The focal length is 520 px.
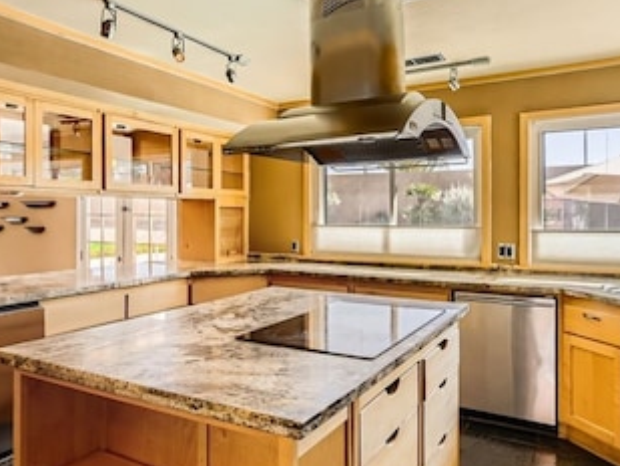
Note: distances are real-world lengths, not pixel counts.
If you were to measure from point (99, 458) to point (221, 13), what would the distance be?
7.17 ft

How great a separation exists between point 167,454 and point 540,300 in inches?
96.8

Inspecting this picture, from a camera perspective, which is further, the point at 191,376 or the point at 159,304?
the point at 159,304

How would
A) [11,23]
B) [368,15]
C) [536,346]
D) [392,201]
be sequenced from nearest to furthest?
[368,15], [11,23], [536,346], [392,201]

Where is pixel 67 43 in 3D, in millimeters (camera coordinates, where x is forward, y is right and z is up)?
(2997, -1465, 1140)

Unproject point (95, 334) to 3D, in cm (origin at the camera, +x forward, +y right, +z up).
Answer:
(177, -75, -35)

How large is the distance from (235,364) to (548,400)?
8.27 ft

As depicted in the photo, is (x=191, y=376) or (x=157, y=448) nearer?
(x=191, y=376)

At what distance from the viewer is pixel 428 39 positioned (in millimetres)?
3189

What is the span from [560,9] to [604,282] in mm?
1774

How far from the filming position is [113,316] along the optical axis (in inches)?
128

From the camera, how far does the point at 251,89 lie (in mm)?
4442

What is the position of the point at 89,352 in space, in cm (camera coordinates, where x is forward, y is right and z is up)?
(155, -67, -36)

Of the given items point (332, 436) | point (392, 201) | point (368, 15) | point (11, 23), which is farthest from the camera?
point (392, 201)

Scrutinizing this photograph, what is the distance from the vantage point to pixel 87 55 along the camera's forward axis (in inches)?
123

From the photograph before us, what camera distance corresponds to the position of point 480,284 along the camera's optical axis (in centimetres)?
343

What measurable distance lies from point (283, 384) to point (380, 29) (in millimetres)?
1420

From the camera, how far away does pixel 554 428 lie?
328 cm

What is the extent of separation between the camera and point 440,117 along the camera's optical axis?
199 cm

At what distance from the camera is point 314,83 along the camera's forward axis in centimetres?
214

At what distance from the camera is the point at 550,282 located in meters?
3.45

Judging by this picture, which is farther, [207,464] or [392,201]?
[392,201]

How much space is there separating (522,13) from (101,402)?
9.05ft
